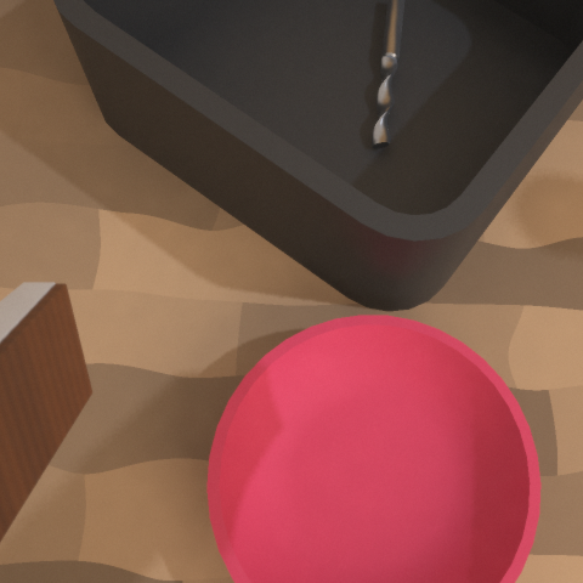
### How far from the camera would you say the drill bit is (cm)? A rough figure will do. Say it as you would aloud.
twenty-three centimetres

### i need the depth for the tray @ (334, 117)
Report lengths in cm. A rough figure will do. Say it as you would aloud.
twenty-three centimetres

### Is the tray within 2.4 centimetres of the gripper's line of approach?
yep

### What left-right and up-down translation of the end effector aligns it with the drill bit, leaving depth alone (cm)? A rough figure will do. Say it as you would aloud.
one centimetre to the right; two centimetres up

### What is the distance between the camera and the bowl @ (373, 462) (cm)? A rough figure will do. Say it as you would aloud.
eighteen centimetres

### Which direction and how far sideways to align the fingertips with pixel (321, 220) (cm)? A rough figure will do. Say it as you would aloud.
one centimetre to the left

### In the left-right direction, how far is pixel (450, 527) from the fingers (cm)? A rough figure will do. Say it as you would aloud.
two centimetres to the right

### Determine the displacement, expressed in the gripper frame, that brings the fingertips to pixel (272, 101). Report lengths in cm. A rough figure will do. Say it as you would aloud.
three centimetres to the left; one centimetre up; fourteen centimetres forward

